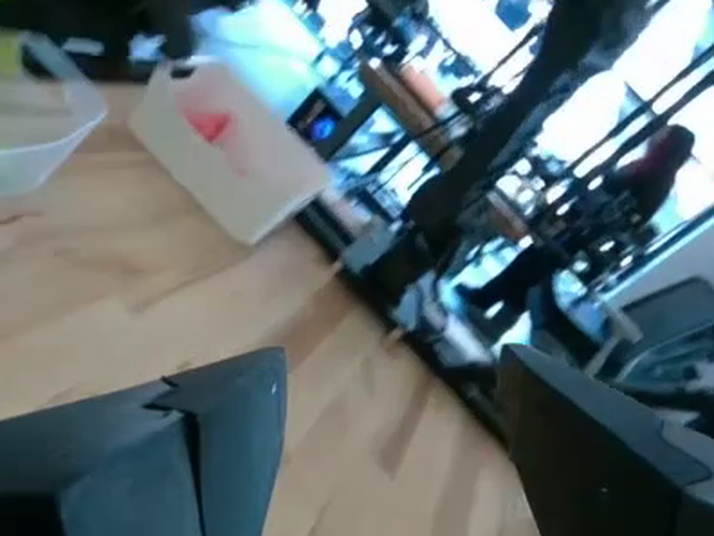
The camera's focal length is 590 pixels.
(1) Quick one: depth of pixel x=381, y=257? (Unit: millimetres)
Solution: Pixel x=381, y=257 lies at roughly 720 mm from the camera.
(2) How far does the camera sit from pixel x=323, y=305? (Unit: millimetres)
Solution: The distance between the camera and pixel x=323, y=305 comes out to 630 mm.
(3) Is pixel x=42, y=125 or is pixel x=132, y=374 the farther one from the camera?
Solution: Depth comparison of pixel x=42, y=125 and pixel x=132, y=374: the farther is pixel x=42, y=125.
